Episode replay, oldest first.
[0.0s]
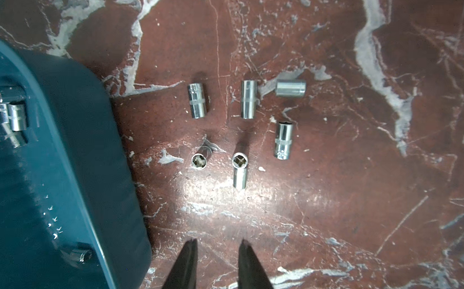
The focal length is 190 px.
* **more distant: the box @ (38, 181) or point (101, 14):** box @ (38, 181)
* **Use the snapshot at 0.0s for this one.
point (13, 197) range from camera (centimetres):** 19
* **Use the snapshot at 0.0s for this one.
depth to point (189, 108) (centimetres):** 16
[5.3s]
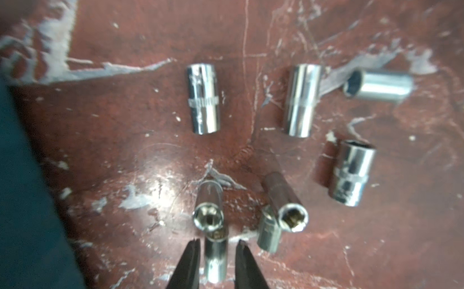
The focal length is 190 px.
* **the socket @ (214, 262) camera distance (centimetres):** 10
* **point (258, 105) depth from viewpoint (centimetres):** 9
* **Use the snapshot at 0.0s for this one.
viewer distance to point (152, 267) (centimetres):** 22
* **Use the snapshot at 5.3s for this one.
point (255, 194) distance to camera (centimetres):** 10
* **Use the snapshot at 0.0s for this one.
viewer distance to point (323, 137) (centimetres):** 15
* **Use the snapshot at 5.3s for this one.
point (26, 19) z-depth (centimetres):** 7
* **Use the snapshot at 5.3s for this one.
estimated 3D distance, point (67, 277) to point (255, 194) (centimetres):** 11
